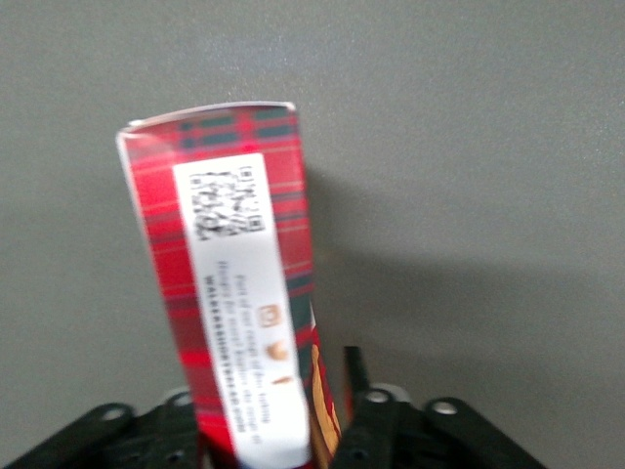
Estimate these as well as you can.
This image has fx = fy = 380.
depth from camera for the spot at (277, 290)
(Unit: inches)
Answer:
The spot at (277, 290) sits about 3.3 in away.
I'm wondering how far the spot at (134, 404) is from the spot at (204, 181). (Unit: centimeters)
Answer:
Roughly 17.6 cm.
